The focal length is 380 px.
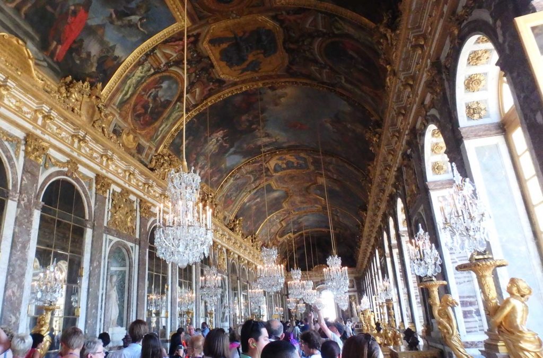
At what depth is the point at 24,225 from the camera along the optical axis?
738 cm

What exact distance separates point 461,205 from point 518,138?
1864 mm

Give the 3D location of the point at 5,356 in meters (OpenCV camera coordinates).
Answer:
(-2.60, 1.74, 3.68)

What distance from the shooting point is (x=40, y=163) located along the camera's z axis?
8102 mm

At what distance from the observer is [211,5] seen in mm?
9938

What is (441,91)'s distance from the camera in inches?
252

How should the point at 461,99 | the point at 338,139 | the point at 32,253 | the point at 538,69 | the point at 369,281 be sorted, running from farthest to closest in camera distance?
the point at 369,281 > the point at 338,139 > the point at 32,253 > the point at 461,99 > the point at 538,69

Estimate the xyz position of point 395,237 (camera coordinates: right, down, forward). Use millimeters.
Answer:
(4871, 2316, 14766)

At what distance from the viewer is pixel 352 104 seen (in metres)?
13.1

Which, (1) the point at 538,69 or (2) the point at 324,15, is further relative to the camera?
(2) the point at 324,15

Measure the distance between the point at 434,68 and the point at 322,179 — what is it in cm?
1721

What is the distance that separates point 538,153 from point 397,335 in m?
8.68

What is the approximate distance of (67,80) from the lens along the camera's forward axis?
9.16m

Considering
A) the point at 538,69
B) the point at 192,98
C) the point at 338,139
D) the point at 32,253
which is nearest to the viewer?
the point at 538,69

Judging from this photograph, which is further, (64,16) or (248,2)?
(248,2)

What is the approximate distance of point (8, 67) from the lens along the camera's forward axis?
24.0 ft

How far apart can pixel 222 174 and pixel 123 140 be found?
788cm

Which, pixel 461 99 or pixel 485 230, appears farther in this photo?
pixel 461 99

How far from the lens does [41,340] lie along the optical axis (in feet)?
18.4

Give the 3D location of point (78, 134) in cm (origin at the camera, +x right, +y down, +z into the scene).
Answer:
(-479, -109, 930)

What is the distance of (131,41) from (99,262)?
19.4 feet

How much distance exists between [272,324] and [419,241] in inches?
122

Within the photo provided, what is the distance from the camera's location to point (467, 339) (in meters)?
6.82
